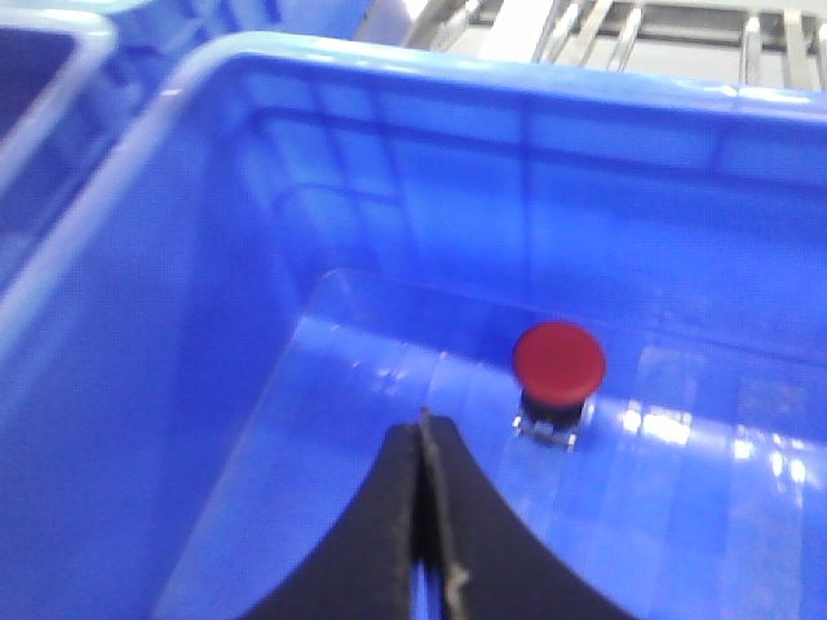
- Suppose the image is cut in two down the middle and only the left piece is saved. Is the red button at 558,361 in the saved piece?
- no
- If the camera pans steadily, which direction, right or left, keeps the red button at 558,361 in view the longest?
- right
